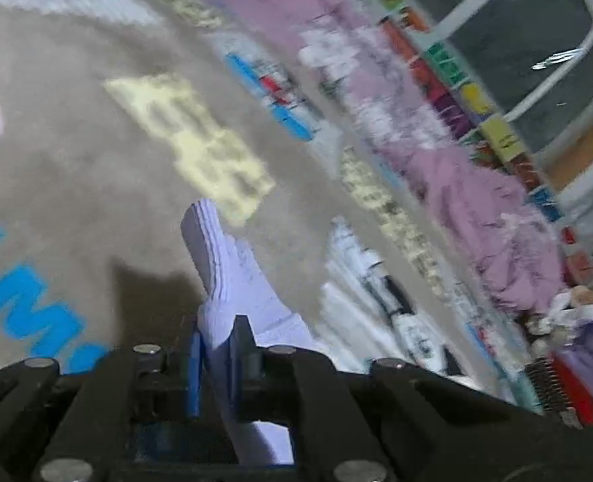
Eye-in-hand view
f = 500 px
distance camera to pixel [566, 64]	5.2 feet
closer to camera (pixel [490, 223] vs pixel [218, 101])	pixel [218, 101]
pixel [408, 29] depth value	5.2 feet
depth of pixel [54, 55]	0.9 feet
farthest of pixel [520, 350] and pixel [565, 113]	pixel [565, 113]
